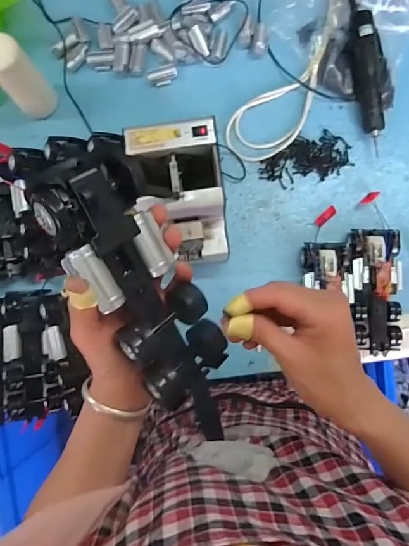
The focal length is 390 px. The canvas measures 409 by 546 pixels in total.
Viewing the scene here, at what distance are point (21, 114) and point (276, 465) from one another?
690 millimetres

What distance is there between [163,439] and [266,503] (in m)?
0.247

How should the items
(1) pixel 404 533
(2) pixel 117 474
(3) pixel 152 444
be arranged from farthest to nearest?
(3) pixel 152 444 → (2) pixel 117 474 → (1) pixel 404 533

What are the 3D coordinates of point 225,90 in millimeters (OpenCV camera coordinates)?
(36, -319, 674)

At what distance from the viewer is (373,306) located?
58.7cm

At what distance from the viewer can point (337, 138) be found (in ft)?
2.126

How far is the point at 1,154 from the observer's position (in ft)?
2.189

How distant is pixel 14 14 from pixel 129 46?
0.237 m

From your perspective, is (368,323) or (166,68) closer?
(368,323)

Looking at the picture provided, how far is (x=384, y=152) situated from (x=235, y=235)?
283 mm

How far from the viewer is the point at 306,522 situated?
9.85 inches

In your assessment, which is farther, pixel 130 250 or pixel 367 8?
pixel 367 8

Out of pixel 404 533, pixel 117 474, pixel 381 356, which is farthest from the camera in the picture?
pixel 381 356

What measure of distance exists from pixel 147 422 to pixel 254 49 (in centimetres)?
64.3

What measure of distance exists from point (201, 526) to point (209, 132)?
43.9 centimetres

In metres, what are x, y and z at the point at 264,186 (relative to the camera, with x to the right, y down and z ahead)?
(0.100, -0.145, 0.647)

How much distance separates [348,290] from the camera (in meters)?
0.591

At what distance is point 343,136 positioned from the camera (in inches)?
25.45

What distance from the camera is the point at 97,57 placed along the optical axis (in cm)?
66.2

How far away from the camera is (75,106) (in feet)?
2.205

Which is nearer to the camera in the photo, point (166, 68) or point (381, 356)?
point (381, 356)

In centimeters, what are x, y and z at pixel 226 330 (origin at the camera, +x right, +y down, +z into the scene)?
(1.6, 4.0, 26.6)

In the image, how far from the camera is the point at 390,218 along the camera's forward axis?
24.58 inches
